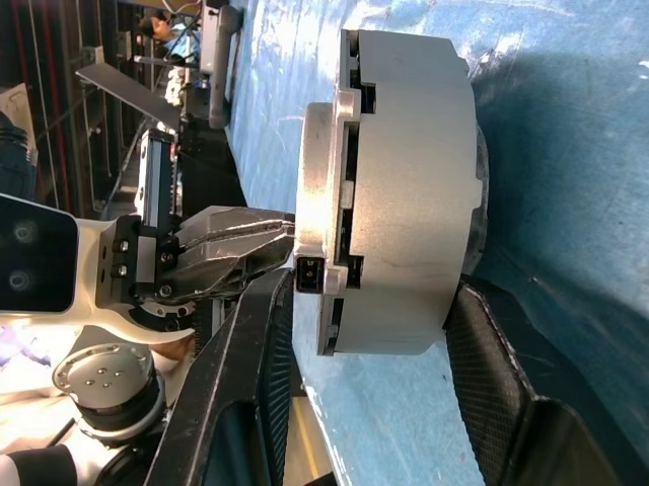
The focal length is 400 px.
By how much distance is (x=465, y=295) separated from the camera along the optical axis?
0.270 ft

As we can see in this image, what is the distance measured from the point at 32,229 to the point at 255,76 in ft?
1.235

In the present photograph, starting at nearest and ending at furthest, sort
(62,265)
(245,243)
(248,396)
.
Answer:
(248,396)
(245,243)
(62,265)

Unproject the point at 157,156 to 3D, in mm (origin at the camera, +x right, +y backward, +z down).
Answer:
(-67, -164, -37)

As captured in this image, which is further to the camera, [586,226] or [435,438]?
[435,438]

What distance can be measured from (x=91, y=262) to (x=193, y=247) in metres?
0.055

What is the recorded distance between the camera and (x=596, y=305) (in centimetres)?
8.3

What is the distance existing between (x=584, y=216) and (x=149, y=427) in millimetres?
323

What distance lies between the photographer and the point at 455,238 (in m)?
0.081

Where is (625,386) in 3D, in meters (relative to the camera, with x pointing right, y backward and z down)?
(0.060, -0.078, 0.027)

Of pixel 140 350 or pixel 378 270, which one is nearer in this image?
pixel 378 270

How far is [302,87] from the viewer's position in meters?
0.292

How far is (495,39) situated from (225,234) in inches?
3.85

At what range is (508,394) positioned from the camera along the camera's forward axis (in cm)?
6.3

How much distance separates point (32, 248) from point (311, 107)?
0.115 m

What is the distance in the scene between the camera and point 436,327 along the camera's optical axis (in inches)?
3.59

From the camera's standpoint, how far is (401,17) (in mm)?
163

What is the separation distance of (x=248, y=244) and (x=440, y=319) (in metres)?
0.058

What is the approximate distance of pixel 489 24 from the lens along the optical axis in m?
0.114

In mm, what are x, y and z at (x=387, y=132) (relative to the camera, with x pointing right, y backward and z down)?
(14, -83, -24)

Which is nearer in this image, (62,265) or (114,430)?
(62,265)

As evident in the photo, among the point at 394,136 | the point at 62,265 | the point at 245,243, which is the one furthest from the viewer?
the point at 62,265

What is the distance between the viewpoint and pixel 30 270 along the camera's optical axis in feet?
0.464
